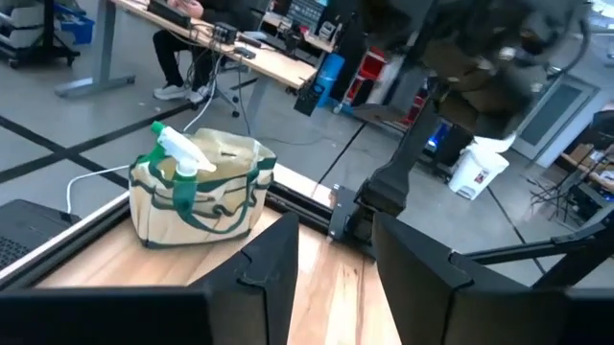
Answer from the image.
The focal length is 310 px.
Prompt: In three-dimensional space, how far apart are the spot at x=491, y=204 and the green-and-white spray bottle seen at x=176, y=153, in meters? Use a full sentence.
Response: The Euclidean distance from the spot at x=491, y=204 to the green-and-white spray bottle seen at x=176, y=153 measures 4.36 m.

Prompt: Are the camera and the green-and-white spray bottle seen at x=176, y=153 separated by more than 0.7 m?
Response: no

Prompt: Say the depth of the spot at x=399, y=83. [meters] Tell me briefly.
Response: The camera depth at the spot at x=399, y=83 is 0.21 m.

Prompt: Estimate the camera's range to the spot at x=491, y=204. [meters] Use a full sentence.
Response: The distance between the lens and the spot at x=491, y=204 is 3.95 m.

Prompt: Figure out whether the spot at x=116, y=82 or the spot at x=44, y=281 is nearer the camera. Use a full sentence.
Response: Between the spot at x=44, y=281 and the spot at x=116, y=82, the one more in the foreground is the spot at x=44, y=281.

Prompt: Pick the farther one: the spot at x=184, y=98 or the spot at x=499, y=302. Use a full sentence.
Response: Comparing how far the spot at x=184, y=98 and the spot at x=499, y=302 are from the camera, the farther is the spot at x=184, y=98.

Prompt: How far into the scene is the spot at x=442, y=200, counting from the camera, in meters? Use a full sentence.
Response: The distance from the camera to the spot at x=442, y=200 is 3.40 m.

